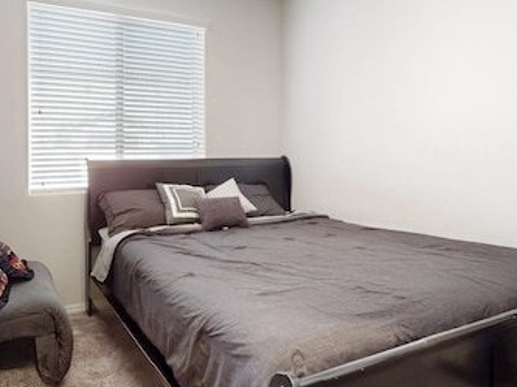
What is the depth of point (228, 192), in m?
3.506
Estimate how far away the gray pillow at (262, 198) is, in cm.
372.8
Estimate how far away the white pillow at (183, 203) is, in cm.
324.9
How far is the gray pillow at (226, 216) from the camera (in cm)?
312.9
